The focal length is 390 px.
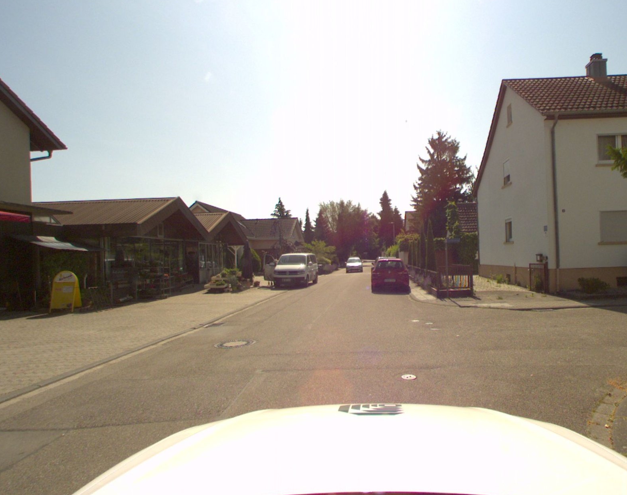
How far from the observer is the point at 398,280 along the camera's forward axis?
663 inches

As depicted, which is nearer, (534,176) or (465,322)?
(465,322)

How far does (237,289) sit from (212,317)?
31.7 feet

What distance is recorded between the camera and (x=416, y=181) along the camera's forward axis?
186ft

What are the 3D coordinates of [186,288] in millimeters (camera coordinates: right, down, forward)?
(-6741, 2275, 22505)

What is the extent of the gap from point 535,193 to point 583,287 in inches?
164

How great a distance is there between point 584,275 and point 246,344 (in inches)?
481

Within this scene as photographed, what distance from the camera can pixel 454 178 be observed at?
52099 mm

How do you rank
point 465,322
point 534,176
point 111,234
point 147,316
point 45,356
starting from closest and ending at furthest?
point 45,356 → point 465,322 → point 147,316 → point 534,176 → point 111,234

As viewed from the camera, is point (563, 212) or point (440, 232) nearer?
point (563, 212)

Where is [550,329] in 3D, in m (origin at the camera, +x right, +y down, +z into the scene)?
(4.83, 1.65, 7.25)

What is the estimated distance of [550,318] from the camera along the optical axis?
8.46 m

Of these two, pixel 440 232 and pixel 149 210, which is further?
pixel 440 232

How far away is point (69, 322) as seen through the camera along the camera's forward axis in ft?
39.9

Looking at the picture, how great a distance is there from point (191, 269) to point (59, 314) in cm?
1171

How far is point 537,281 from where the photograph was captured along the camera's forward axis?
45.1 feet

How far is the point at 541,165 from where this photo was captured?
13.6 meters

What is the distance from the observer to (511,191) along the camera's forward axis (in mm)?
16676

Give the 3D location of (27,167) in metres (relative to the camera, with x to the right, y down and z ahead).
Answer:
(-10.43, -2.90, 16.17)

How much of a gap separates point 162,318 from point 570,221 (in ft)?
46.1

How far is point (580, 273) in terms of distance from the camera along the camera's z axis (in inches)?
507

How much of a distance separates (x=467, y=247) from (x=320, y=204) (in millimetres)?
43759

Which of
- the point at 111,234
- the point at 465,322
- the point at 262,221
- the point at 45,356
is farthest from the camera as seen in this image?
the point at 262,221
